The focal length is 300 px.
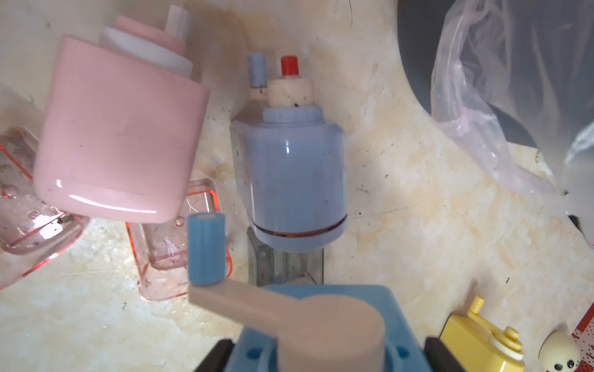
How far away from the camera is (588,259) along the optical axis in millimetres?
486

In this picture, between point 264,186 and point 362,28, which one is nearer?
point 264,186

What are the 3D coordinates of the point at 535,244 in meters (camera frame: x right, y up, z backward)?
(0.353, -0.081, -0.405)

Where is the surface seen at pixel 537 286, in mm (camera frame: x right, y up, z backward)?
(388, -151, -440)

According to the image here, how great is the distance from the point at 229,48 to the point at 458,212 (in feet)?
0.94

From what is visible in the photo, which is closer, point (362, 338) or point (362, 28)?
point (362, 338)

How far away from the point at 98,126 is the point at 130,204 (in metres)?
0.03

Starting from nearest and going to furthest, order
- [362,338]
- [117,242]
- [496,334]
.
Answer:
[362,338] → [117,242] → [496,334]

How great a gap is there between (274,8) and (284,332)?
20.1 cm

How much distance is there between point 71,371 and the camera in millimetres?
223

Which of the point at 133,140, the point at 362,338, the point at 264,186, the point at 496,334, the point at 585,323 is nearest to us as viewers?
the point at 362,338

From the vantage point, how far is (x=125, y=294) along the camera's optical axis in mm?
222

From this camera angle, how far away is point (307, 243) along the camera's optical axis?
159 millimetres

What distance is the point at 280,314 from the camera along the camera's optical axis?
0.07 m

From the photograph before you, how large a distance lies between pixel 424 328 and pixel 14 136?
0.41 m

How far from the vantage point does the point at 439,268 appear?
1.113 ft

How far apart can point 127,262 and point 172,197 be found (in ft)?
0.35

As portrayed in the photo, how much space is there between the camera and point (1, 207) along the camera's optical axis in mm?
186

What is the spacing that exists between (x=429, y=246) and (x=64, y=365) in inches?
12.96

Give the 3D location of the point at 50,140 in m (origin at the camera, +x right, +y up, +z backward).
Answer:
(-0.091, 0.016, -0.121)

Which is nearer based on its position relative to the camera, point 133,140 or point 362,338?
point 362,338

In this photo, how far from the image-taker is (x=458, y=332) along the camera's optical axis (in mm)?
350

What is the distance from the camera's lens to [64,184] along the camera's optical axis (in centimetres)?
12.5
